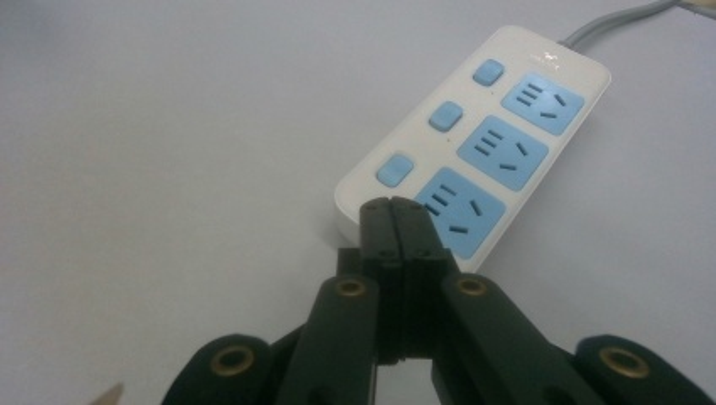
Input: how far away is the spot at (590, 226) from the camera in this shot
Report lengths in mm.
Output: 190mm.
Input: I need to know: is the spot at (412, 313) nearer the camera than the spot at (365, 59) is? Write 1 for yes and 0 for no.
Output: 1
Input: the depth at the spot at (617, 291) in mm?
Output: 174mm.
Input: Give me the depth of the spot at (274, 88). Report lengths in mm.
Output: 236mm.
